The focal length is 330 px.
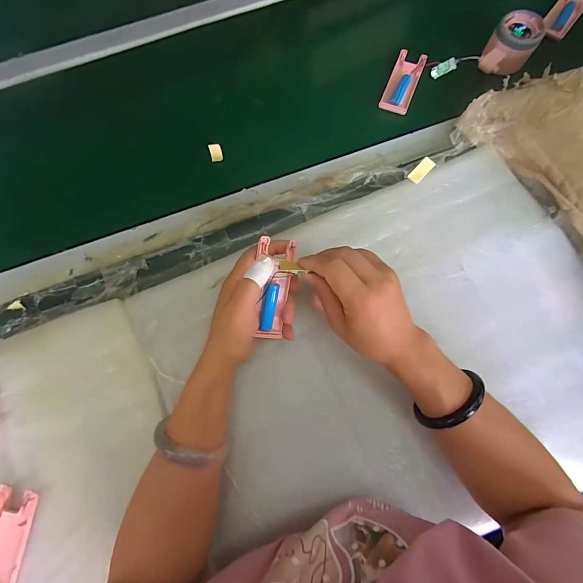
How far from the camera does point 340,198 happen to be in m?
0.424

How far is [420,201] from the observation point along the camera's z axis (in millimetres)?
415

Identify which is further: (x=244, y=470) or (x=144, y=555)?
(x=244, y=470)

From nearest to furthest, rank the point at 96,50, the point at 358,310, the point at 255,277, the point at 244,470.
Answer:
the point at 358,310 → the point at 255,277 → the point at 244,470 → the point at 96,50

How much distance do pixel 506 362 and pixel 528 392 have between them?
35mm

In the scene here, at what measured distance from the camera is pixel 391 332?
286mm

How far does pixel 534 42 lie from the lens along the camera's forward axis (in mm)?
429

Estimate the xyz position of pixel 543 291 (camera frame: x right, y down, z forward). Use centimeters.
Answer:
(28.4, -0.1, 38.7)

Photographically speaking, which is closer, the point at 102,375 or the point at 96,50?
the point at 102,375

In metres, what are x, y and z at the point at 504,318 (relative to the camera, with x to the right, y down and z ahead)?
(0.238, 0.029, 0.385)

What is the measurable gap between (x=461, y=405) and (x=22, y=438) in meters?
0.451

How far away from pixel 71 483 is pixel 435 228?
1.625ft

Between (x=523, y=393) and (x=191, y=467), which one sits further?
(x=523, y=393)

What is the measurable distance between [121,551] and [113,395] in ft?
0.465

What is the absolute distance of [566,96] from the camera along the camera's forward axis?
34.6cm

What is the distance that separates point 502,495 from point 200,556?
0.271 m

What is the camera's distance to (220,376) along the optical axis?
1.037 ft

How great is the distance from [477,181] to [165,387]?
44.5 cm

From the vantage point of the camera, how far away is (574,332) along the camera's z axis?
375 mm

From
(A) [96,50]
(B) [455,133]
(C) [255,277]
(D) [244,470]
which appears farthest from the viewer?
(A) [96,50]

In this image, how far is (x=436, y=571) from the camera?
21.7 centimetres

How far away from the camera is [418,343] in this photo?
12.04 inches

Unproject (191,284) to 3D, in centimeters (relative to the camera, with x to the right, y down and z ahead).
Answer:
(-12.2, -1.0, 40.2)
